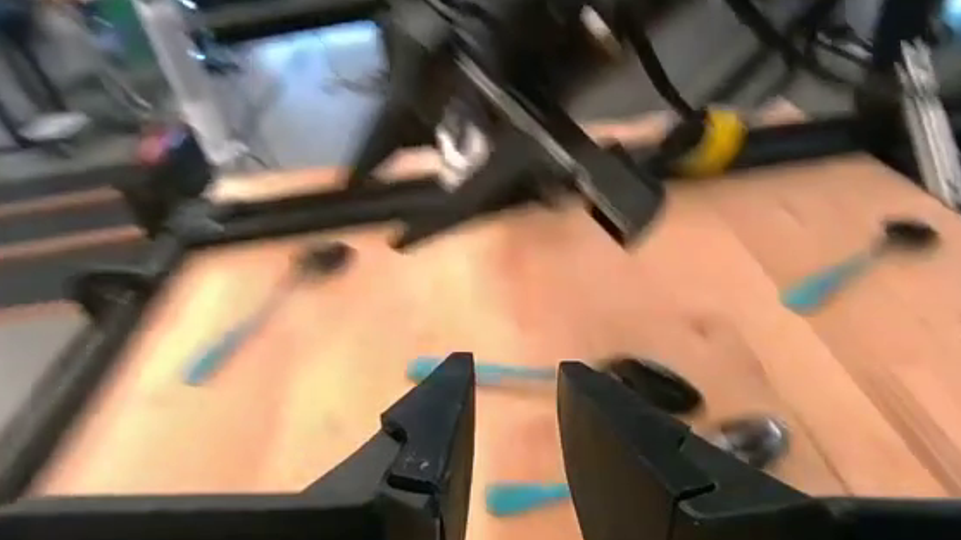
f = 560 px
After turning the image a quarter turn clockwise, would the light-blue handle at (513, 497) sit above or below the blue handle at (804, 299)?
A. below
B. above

B.

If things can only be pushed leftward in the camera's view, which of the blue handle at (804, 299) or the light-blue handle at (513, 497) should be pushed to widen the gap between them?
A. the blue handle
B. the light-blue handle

B.

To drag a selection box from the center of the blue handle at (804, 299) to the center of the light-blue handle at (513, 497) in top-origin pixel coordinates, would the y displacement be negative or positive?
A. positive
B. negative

A.

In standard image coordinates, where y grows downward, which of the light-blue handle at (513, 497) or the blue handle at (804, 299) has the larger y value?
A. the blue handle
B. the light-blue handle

B.

